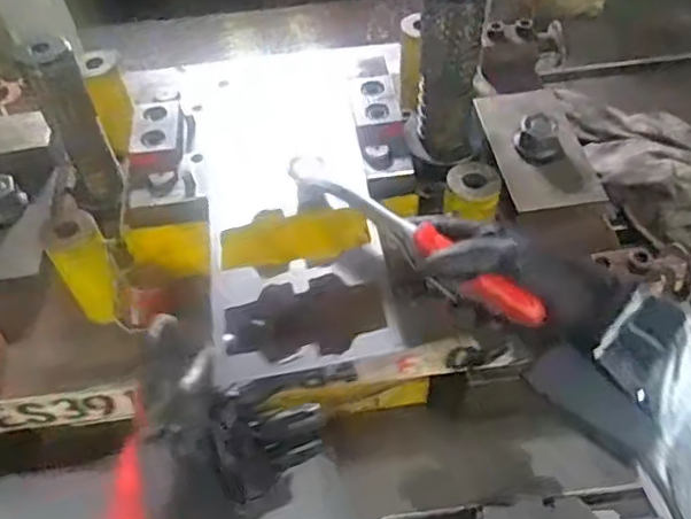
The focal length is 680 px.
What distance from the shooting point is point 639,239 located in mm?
755

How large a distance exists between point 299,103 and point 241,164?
0.08 m

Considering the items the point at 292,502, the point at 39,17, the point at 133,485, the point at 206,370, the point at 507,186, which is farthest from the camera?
the point at 39,17

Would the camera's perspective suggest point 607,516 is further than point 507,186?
No

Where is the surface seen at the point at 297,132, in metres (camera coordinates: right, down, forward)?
(-0.039, -0.104, 0.561)

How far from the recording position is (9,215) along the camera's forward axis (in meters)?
0.60

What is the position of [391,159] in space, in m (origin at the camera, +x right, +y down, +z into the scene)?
(0.037, -0.080, 0.545)

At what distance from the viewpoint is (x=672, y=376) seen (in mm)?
356

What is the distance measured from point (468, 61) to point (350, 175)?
122 millimetres

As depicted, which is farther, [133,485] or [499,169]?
[499,169]

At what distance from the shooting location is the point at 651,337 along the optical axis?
14.43 inches

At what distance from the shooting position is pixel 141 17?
1386 mm

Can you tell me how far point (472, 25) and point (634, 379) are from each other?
0.28 m

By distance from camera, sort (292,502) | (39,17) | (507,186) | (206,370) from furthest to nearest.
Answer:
1. (39,17)
2. (507,186)
3. (292,502)
4. (206,370)

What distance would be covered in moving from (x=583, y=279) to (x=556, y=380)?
2.30 inches

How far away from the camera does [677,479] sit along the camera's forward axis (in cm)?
35.4

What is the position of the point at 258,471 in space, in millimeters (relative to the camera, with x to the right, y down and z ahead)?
(-53, 129, 415)

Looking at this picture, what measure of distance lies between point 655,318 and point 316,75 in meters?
0.36

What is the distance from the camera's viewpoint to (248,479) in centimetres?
41.3

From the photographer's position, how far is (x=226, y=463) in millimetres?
409

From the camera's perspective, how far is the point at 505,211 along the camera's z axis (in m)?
0.59

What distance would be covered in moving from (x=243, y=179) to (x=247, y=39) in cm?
89.4

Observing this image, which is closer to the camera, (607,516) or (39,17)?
(607,516)
